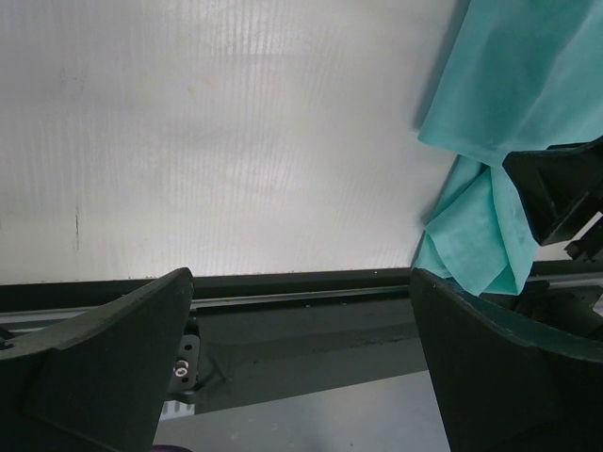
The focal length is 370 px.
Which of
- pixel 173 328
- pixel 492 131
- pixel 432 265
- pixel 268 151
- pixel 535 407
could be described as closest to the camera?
pixel 535 407

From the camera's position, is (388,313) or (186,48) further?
(388,313)

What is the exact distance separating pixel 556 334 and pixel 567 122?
0.953ft

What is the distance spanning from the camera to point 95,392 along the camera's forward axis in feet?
0.265

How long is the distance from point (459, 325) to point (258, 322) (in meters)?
0.252

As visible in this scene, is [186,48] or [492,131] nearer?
[186,48]

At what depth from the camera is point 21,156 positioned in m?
0.203

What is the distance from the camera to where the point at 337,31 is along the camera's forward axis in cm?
23.1

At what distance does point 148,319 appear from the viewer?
108 millimetres

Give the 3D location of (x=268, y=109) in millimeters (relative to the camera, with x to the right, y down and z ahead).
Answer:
(-23, -80, 240)

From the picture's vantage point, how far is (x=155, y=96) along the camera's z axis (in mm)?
212

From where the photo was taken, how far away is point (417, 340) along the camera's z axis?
0.445 meters

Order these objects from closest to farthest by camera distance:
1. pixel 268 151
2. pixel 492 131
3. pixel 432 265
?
pixel 268 151
pixel 492 131
pixel 432 265

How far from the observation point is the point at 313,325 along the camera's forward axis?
14.27 inches

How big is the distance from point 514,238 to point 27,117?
1.305 ft

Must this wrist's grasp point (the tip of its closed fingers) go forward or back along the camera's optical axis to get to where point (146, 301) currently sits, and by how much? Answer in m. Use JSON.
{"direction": "back", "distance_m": 0.043}

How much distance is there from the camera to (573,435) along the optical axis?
63 mm

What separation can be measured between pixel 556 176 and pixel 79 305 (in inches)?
13.09

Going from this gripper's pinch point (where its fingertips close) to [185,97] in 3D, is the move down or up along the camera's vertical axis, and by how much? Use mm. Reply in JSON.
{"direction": "up", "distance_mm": 97}

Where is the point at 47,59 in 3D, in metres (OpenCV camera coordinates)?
(-0.131, -0.088, 0.186)

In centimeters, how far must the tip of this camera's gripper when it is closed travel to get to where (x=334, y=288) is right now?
20.6

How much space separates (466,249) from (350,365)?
181 mm

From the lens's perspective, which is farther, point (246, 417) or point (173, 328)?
point (246, 417)

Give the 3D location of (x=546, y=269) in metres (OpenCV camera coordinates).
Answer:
(0.320, 0.050, 0.483)

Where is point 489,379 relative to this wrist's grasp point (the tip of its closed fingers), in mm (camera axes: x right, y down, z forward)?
(45, 17, -64)

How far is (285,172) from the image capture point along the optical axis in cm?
26.8

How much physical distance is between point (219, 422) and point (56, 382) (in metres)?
0.362
